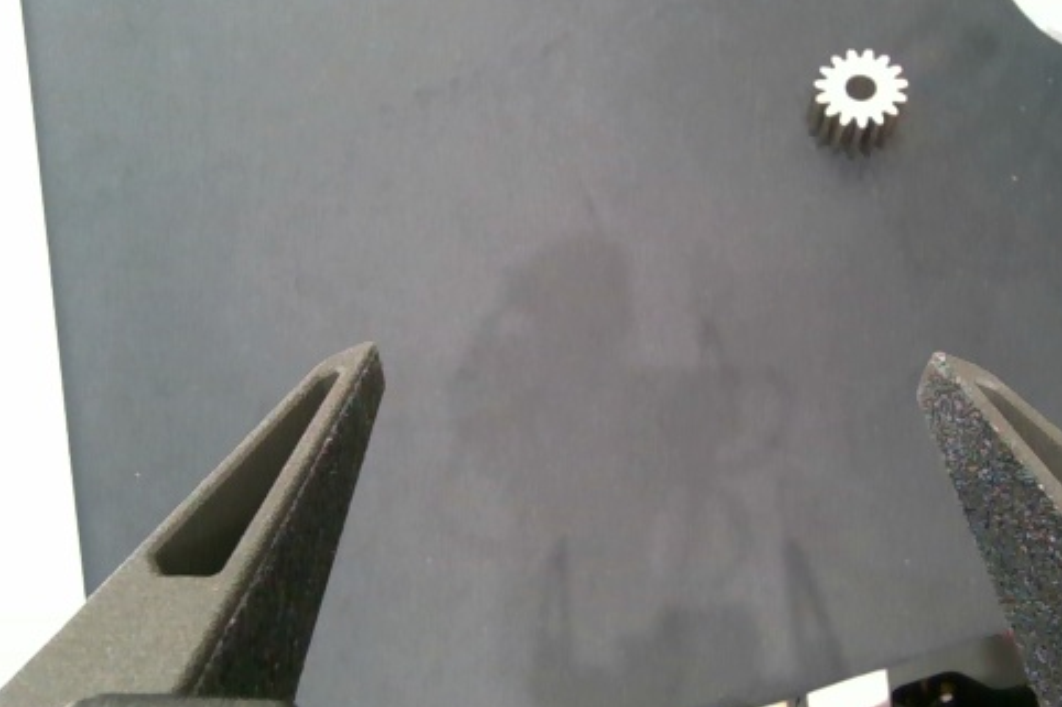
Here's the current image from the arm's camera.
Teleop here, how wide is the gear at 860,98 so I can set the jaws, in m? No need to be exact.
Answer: 0.04 meters
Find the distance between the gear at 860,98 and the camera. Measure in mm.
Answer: 349 millimeters
